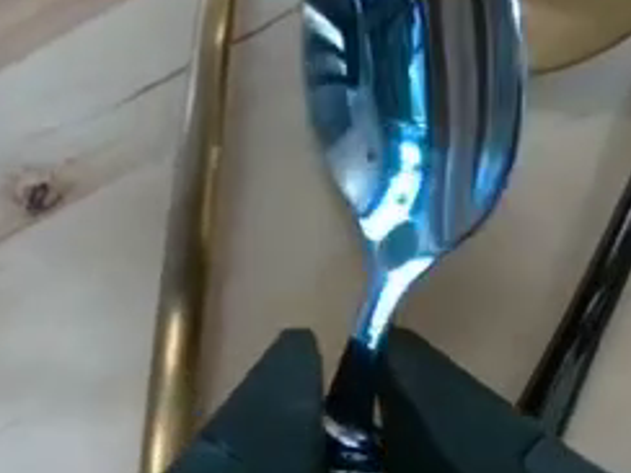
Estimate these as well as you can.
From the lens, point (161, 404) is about 112 millimeters away.
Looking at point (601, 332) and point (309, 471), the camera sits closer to point (309, 471).
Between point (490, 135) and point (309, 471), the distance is 43 millimeters.
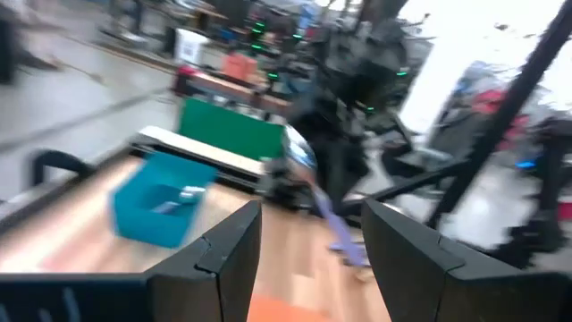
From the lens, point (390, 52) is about 358 millimeters away.
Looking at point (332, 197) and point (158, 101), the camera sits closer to point (332, 197).
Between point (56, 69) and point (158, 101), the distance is 1212 millimeters.
